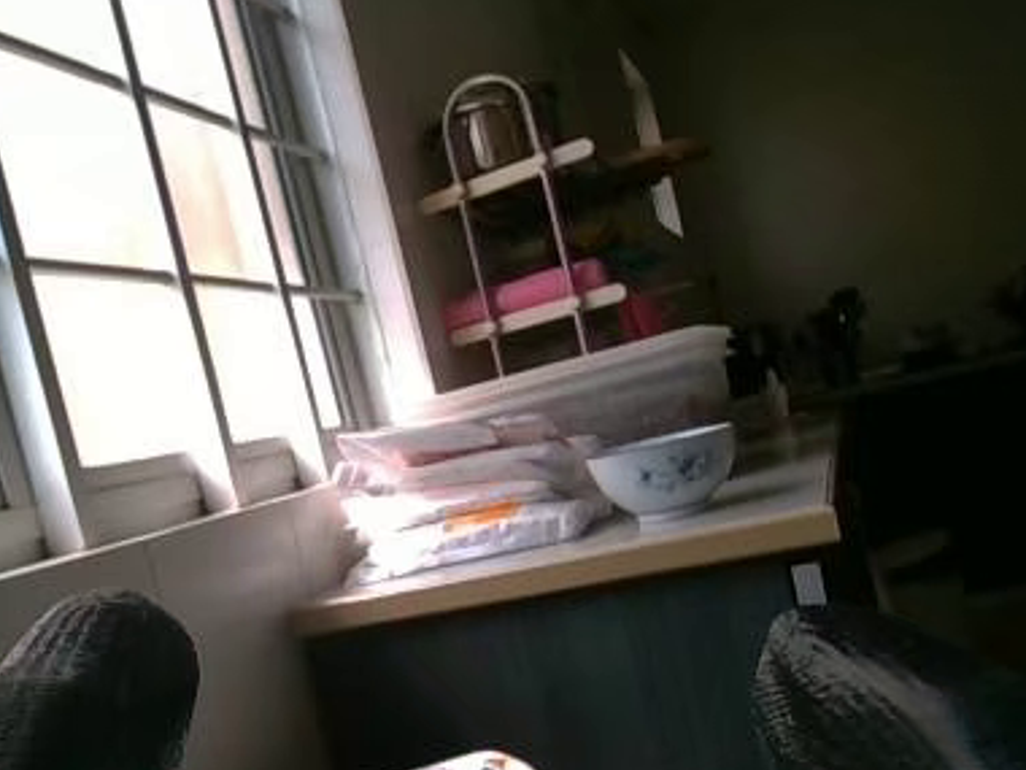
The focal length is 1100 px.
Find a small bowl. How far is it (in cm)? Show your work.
Location: (662, 476)
Edge pixels: (606, 492), (732, 461)
Size in pixels = sqrt((732 - 606)^2 + (492 - 461)^2) = 130 px
Actual size: about 9.5 cm
Distance from the camera = focal length * actual size / size in pixels = 1100 * 9.5 / 130 = 80.4 cm
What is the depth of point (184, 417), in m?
0.923
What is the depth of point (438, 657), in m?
0.823
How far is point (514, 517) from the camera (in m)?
0.859
